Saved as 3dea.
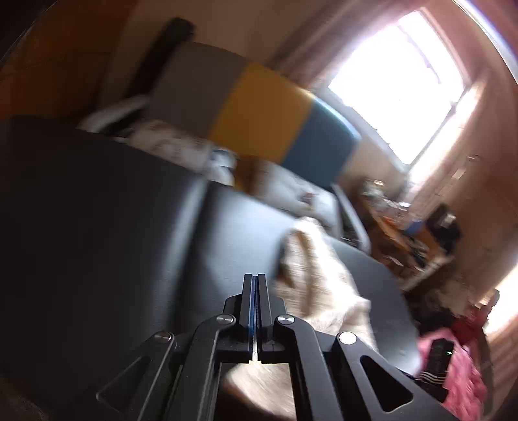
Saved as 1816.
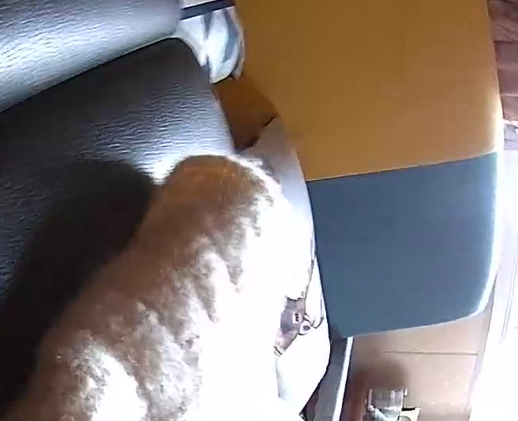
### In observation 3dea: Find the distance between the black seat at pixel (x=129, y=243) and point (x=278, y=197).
63.5 cm.

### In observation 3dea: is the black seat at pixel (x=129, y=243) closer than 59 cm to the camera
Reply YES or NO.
YES.

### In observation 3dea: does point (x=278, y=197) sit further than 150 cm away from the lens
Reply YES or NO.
NO.

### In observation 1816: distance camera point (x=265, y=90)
78.7 cm.

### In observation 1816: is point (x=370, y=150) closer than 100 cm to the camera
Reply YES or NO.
YES.

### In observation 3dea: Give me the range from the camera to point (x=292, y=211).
83.0 cm.

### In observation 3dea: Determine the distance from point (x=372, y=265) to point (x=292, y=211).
40.5 cm.

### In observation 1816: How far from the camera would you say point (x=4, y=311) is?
11.1 cm.

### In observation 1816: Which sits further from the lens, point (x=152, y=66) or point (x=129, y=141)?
Point (x=152, y=66).

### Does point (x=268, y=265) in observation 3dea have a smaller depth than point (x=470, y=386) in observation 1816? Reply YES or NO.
YES.

